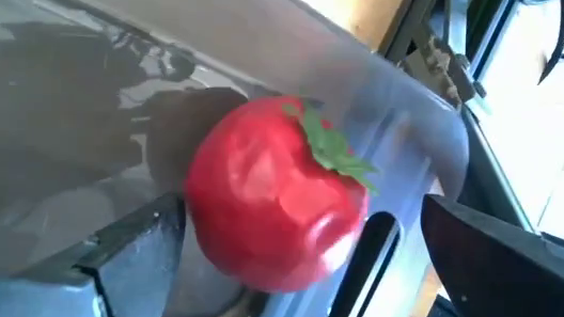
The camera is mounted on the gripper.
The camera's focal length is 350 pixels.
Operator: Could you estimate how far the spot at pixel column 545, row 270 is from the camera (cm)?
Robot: About 7 centimeters
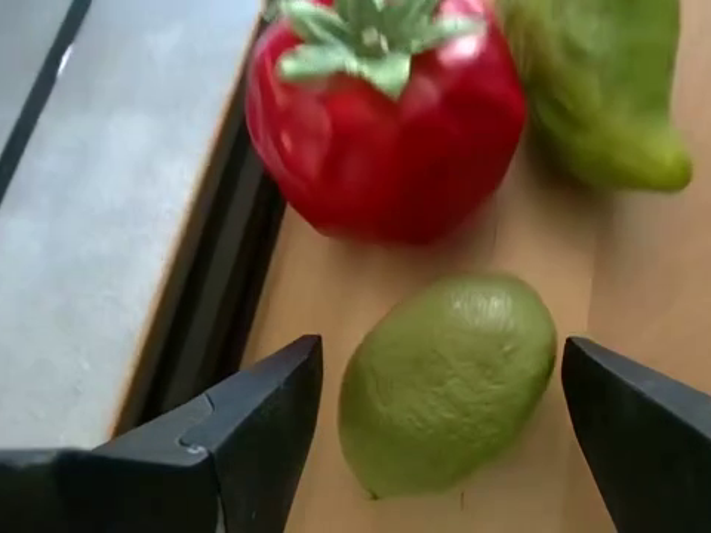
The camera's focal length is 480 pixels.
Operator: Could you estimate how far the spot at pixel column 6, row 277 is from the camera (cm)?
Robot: About 127 centimeters
